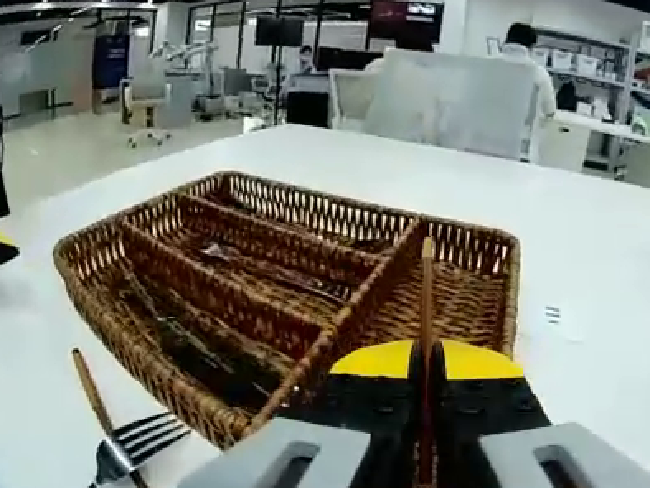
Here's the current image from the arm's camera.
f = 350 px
Can you tell how far the spot at pixel (640,445) is from the camera in mm? Answer: ~162 mm
Less than 40 mm from the camera: is that where the spot at pixel (556,431) is? (Y/N) Answer: N
Guess how far the spot at pixel (261,360) is from the lens. In mm, please. Answer: ~275 mm
How far from the camera would you say the spot at pixel (297,243) is in mm? Answer: ~400 mm
distance camera the spot at pixel (447,353)
In mm, please. Answer: ~105 mm
Camera distance of the spot at pixel (456,386) in mm? Answer: ~85 mm
What is the true 3D distance from the spot at pixel (474,356) to the spot at pixel (556,431) in mm? Answer: ~45 mm
